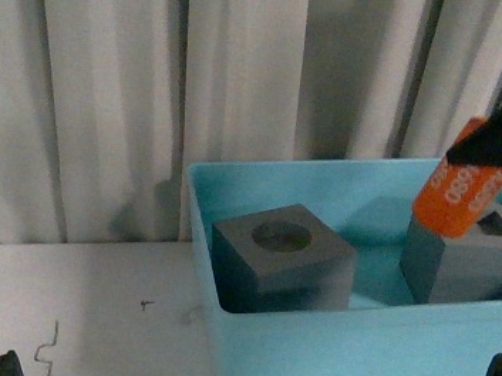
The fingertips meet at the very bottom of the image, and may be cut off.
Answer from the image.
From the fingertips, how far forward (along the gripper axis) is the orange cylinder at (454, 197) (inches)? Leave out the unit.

11.9

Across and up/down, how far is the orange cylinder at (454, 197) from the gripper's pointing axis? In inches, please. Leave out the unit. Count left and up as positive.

(-7.4, -4.5)

